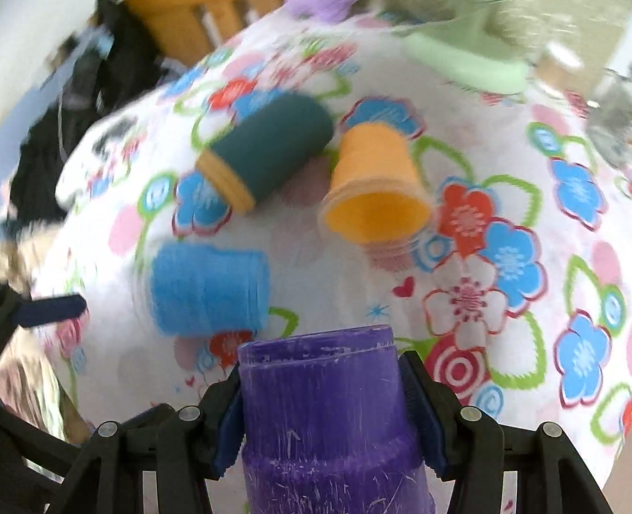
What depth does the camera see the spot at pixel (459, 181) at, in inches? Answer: 8.9 in
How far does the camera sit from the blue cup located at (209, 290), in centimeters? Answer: 16.4 cm
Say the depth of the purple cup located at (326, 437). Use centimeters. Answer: 6.4 cm
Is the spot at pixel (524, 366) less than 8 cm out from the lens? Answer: No
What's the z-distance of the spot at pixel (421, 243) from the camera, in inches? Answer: 8.4 in
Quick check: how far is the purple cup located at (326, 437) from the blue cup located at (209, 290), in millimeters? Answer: 122 mm
